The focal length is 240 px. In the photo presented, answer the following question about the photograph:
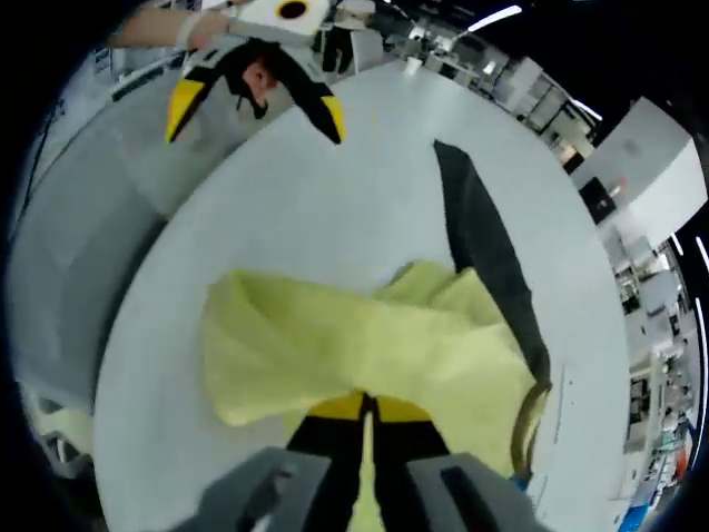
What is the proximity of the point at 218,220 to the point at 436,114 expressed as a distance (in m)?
0.605

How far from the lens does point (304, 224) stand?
0.783ft

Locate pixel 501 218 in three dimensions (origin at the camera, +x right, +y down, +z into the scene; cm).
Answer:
(24.5, -8.5, 33.4)

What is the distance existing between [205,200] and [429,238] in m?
0.272

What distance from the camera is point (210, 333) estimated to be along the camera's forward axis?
6.19 inches

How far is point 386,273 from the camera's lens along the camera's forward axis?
222mm

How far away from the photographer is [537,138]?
0.959 metres

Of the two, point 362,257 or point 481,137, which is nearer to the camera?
point 362,257

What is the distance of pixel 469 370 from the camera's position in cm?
18.1

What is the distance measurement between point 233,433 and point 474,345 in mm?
226

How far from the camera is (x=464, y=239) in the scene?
27.9 centimetres

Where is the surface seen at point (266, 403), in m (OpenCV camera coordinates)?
(-0.064, 0.096, 0.137)

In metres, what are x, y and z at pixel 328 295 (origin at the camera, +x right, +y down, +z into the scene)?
(-0.019, 0.022, 0.175)

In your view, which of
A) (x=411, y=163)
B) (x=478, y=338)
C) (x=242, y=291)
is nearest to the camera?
(x=242, y=291)

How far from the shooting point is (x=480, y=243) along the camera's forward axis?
0.937 ft

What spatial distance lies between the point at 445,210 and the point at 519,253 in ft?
0.478

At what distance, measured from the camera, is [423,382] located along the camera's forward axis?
0.558ft

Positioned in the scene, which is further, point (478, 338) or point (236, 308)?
point (478, 338)

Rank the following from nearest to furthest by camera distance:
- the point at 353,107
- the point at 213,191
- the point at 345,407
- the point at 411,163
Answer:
the point at 345,407, the point at 213,191, the point at 411,163, the point at 353,107

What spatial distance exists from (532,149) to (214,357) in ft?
3.944

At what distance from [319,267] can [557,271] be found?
0.428m

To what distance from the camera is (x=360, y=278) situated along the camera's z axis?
21.4 cm

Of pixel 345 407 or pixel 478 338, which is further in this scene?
pixel 478 338
